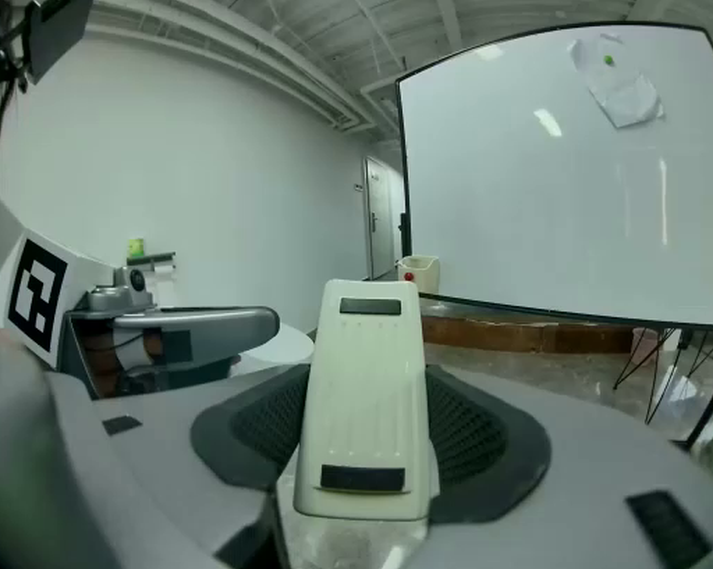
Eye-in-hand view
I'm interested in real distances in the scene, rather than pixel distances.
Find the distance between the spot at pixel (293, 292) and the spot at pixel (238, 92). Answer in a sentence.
The real-world distance between the spot at pixel (293, 292) and the spot at pixel (238, 92) is approximately 193.4 cm.
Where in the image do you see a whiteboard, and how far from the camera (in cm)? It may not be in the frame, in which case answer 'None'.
(549, 210), 42.6 cm
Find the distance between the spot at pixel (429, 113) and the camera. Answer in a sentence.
The image puts the spot at pixel (429, 113) at a depth of 58.7 cm.
